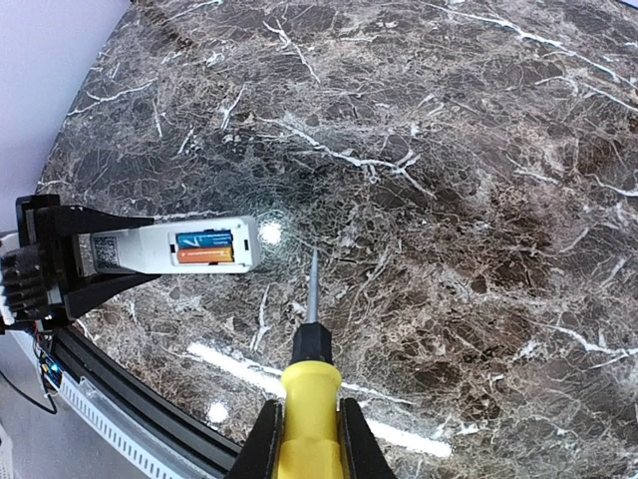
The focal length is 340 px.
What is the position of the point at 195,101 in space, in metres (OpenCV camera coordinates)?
(-0.162, -0.199, 0.443)

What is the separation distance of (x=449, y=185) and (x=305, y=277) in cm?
16.9

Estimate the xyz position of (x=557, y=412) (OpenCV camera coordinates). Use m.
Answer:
(0.231, 0.160, 0.232)

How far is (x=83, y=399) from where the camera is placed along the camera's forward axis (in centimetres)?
40.3

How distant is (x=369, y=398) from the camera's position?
294 millimetres

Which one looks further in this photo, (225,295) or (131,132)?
(131,132)

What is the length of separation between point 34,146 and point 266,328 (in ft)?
2.18

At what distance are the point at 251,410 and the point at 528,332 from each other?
0.933 ft

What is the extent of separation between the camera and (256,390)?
0.33 meters

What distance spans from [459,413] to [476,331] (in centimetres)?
7.8

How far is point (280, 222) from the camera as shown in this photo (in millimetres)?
359

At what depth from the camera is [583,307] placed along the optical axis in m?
0.24

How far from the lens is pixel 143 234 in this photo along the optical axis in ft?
0.75

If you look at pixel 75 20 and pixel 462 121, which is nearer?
pixel 462 121

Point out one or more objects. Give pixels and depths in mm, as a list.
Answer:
- remote [174,247]: 227 mm
- yellow-handled screwdriver [310,399]: 83 mm

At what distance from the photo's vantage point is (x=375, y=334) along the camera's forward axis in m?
0.30

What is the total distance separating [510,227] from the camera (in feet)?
0.93

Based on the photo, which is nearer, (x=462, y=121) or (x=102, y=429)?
(x=462, y=121)
